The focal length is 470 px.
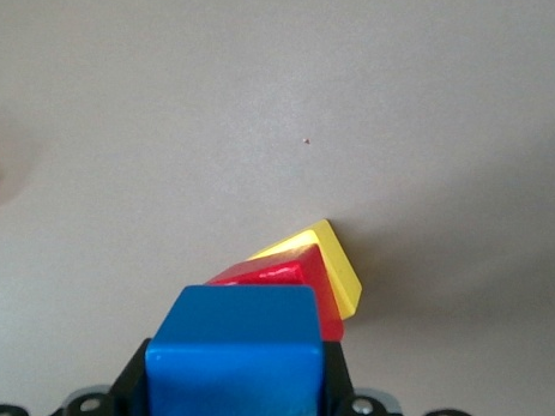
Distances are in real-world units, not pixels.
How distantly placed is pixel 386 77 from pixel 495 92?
6.1 centimetres

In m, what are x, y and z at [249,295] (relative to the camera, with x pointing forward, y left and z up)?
(0.167, 0.010, -0.031)

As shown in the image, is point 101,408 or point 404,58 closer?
point 101,408

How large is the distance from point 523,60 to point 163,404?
0.248 meters

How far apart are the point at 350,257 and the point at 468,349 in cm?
8.7

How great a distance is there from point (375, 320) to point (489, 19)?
0.612 feet

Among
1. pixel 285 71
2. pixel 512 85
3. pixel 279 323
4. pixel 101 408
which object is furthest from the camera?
pixel 285 71

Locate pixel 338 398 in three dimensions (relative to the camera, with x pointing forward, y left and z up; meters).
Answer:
(0.121, -0.016, -0.049)

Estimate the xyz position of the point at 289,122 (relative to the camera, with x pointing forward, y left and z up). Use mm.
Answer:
(289, -7, 53)

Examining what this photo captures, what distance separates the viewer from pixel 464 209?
268 millimetres

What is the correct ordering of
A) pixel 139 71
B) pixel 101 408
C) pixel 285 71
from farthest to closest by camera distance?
pixel 139 71 → pixel 285 71 → pixel 101 408

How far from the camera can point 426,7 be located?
0.859 feet

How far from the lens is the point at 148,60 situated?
30.8 centimetres

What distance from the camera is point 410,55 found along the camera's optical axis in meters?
0.267

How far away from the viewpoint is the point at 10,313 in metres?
0.359

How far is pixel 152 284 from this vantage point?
1.065ft

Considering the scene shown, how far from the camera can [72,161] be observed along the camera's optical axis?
13.04 inches

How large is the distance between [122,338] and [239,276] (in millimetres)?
173

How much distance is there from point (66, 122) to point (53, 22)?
0.235 feet

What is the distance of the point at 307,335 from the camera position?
134 millimetres

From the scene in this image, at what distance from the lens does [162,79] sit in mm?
307

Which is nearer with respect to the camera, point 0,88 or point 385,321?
point 385,321

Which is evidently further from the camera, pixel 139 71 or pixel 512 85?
pixel 139 71
